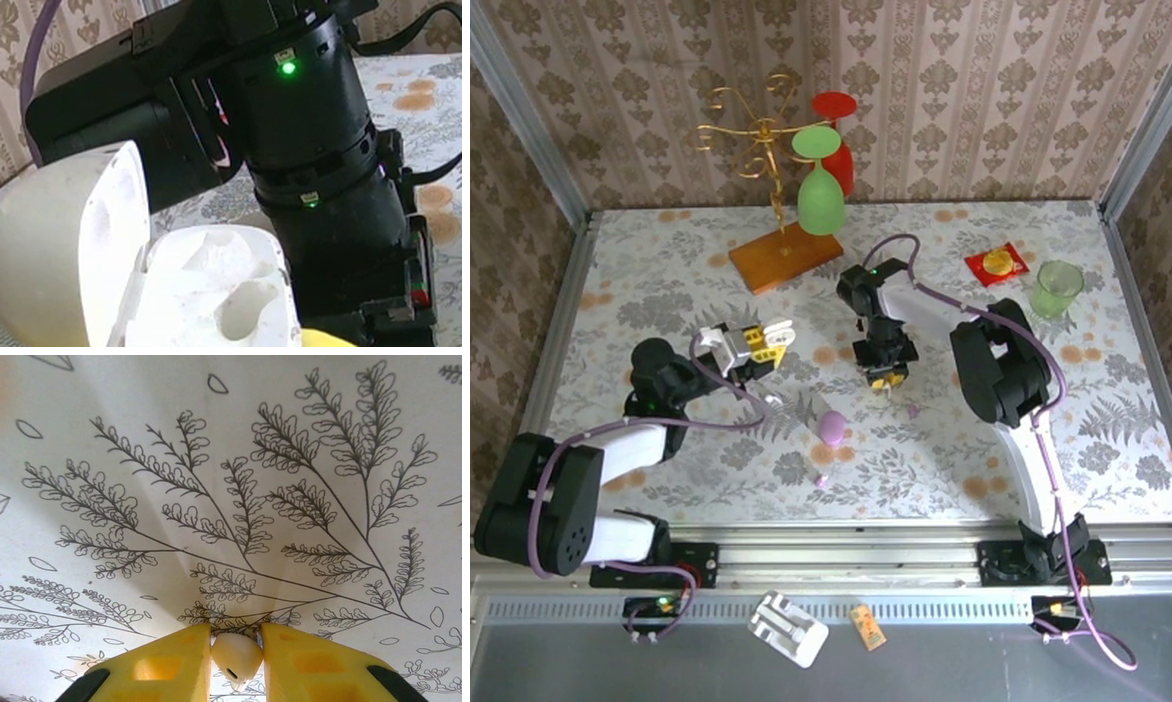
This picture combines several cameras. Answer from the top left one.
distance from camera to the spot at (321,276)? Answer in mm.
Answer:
The spot at (321,276) sits about 262 millimeters away.
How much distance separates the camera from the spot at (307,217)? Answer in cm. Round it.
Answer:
The spot at (307,217) sits about 25 centimeters away.
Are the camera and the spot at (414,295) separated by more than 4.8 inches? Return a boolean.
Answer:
True
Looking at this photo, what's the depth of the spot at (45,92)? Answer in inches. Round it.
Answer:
Estimated at 9 inches.
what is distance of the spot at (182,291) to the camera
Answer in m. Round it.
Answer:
0.08 meters from the camera.
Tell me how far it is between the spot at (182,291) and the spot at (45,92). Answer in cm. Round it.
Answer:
The distance is about 16 centimeters.
